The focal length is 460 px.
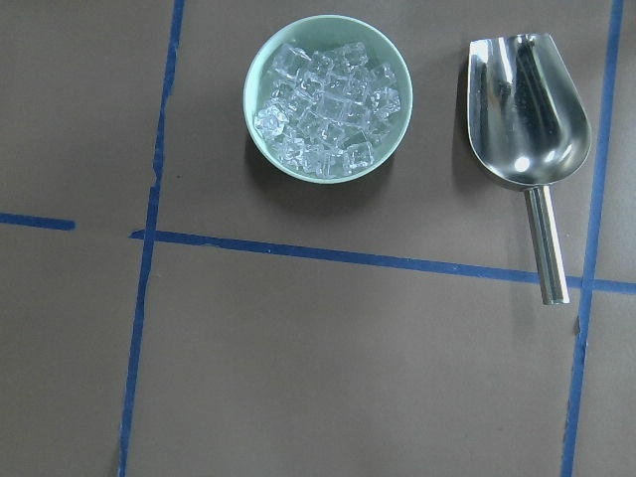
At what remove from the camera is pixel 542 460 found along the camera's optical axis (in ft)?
1.35

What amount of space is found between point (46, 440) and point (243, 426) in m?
0.19

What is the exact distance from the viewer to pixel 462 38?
421 millimetres

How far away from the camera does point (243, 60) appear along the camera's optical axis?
42.9 centimetres

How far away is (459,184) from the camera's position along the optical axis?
16.48 inches

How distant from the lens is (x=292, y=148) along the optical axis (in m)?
0.39

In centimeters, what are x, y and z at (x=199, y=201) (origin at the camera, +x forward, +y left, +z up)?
(42.8, 11.2, 3.3)

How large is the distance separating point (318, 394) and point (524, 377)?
18.6 centimetres

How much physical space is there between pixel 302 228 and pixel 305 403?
0.529ft

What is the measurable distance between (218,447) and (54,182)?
292mm

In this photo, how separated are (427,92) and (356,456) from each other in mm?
338

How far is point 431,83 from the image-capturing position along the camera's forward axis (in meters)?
0.42

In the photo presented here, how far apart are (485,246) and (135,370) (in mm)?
342

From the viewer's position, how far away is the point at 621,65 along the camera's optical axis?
0.41 m

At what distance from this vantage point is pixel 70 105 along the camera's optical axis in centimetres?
43.4

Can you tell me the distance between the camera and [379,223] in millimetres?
421

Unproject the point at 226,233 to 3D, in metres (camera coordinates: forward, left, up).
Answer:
(0.427, 0.086, 0.004)

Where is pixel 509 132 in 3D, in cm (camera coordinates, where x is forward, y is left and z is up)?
(39.6, -16.4, 9.0)
